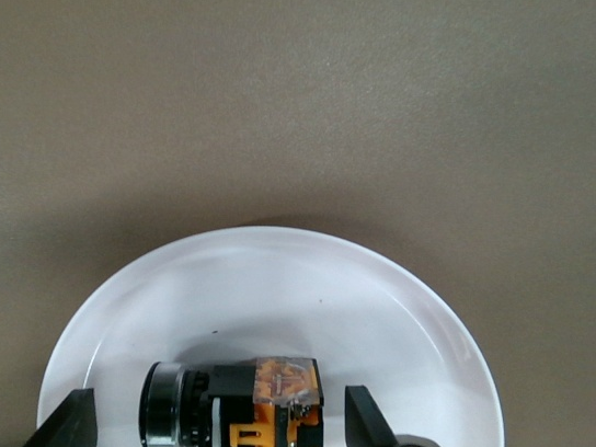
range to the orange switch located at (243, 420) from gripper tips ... 1.8 centimeters
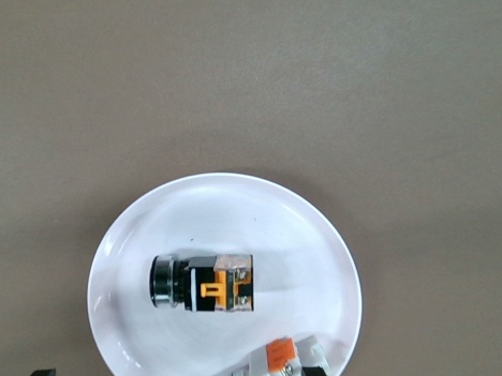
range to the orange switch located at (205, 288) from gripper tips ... 9.7 centimeters
